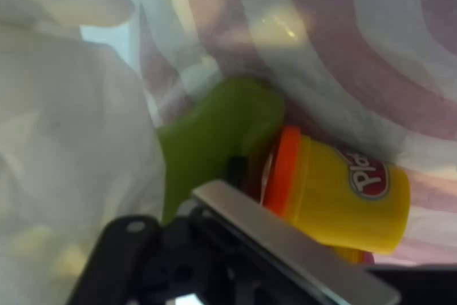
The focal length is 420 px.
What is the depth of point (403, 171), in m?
0.186
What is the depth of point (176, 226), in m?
0.111
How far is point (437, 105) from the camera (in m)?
0.167
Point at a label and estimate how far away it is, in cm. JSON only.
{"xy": [367, 168], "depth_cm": 17.6}
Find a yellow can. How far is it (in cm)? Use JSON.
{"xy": [336, 192], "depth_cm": 16.4}
